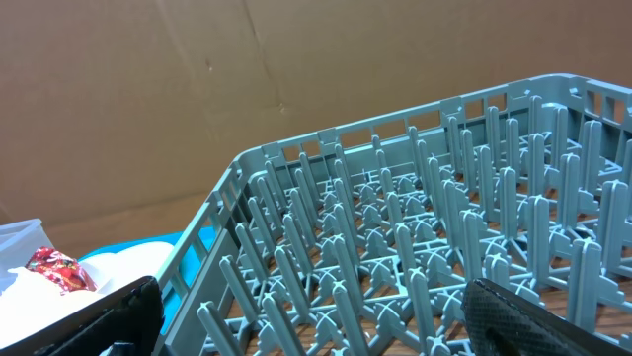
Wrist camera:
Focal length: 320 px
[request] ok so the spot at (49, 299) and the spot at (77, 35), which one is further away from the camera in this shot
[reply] The spot at (77, 35) is further away.
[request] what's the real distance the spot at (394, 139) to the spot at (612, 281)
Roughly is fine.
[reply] Straight line: 0.31 m.
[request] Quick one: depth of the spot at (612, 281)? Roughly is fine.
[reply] I'd estimate 0.23 m.
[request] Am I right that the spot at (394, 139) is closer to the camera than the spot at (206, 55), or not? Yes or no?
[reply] yes
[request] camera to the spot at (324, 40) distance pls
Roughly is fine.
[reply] Around 0.54 m.
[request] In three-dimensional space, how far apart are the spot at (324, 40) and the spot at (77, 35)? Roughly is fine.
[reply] Estimated: 0.46 m.
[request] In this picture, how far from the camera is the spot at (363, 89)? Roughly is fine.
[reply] Approximately 0.56 m.
